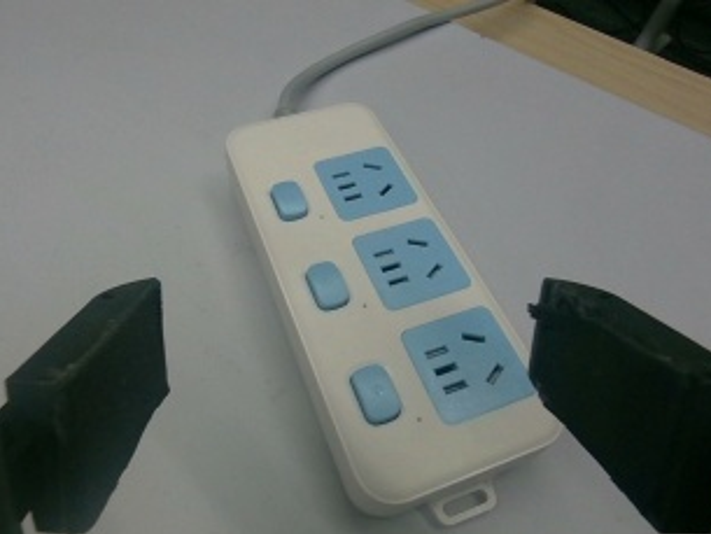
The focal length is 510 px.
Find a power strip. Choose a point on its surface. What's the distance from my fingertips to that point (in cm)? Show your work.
Where the fingertips would meet: pixel (342, 308), depth ≈ 11.2 cm
Power strip: pixel (385, 315), depth ≈ 17.4 cm
Forward = object depth − fingertip depth = 17.4 − 11.2 = 6.2 cm
Right of the fingertips ≈ 2.0 cm
Down from the fingertips ≈ 0.6 cm
Total distance = √(forward² + right² + down²) = √(6.2² + 2.0² + 0.6²) = 6.5 cm
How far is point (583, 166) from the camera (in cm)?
25.7
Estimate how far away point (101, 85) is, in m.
0.29
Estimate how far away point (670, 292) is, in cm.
21.7
